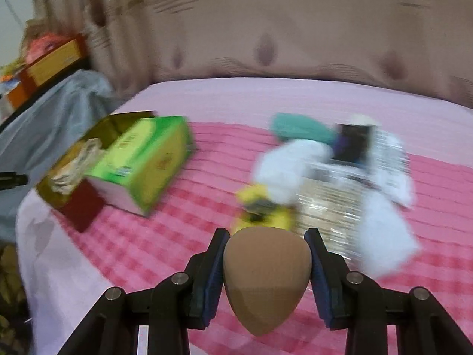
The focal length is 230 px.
[request] If the tan teardrop makeup sponge were perfectly sharp in this shot, would any blur on the tissue pack come from it being in front of the focus or behind the focus?
[reply] behind the focus
[request] Under the convention that brightness falls off with distance from the lens in a depth image, which object shows up more brightly, the tan teardrop makeup sponge or the tissue pack?
[reply] the tan teardrop makeup sponge
[request] Which object has less sideways clearance from the picture's left border, the tan teardrop makeup sponge or the tissue pack?
[reply] the tissue pack
[request] Wedging a spacer between the tan teardrop makeup sponge and the tissue pack, should it be placed just left or right of the tissue pack in the image?
[reply] right
